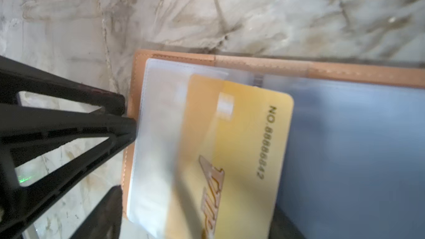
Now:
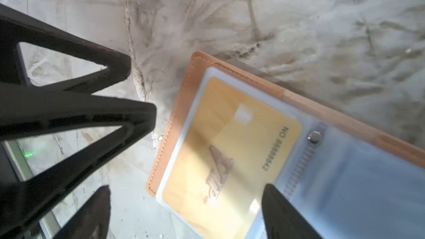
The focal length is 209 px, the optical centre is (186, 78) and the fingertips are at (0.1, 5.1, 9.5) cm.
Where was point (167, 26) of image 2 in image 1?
[138, 31]
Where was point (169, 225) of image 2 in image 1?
out of view
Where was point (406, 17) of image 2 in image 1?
out of view
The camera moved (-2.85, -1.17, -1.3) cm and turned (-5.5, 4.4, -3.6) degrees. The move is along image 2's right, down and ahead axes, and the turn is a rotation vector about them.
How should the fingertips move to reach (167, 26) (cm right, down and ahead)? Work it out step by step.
Match in image 1: (138, 31)
Lens distortion: small
Corrected for the turn = (138, 31) rotated by (5.5, -4.4, 3.6) degrees = (123, 5)
Parallax in x = 123 - 167 = -44 px
Pixels from centre = 123 - 186 = -63 px
Depth = (focal length × move right - pixels from centre × move ahead) / parallax = (209 × (-2.85) - (-63) × (-1.3)) / (-44) = (-595.65 - 81.9) / (-44) = -677.55 / (-44) = 15.4 cm
Right of the camera ≈ -1.4 cm
Down from the camera ≈ -3.5 cm
From the fingertips = (right, down, depth) - fingertips = (-1.4, -3.5, 15.4) - (0.1, 5.1, 9.5) = (-1.5, -8.6, 5.9) cm
Is that point where the fingertips would close? no
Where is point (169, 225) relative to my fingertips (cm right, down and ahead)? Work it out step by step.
Match in image 1: out of view, so can't triangulate
Estimated depth ≈ 15.2 cm
Right of the camera ≈ -1.2 cm
Down from the camera ≈ 10.0 cm
From the fingertips = (right, down, depth) - fingertips = (-1.2, 10.0, 15.2) - (0.1, 5.1, 9.5) = (-1.3, 4.9, 5.7) cm
Is that point where the fingertips would close? no
